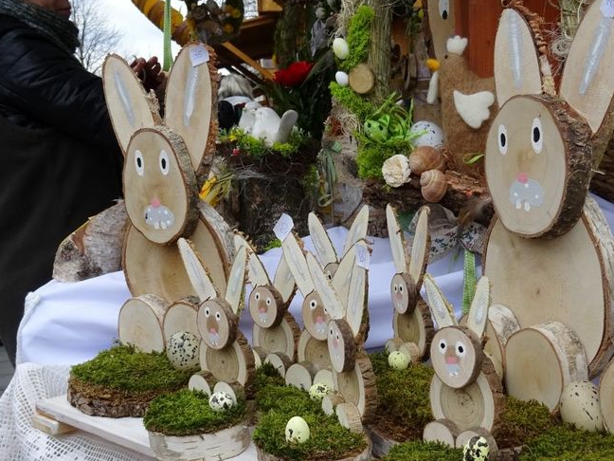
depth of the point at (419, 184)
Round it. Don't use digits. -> One hundred forty-one centimetres
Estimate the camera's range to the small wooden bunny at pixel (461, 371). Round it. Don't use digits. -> One hundred four centimetres
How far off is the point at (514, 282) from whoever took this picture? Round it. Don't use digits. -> One hundred twenty-five centimetres
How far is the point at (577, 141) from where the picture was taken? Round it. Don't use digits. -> One hundred eight centimetres
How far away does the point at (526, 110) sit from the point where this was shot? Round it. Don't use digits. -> One hundred thirteen centimetres
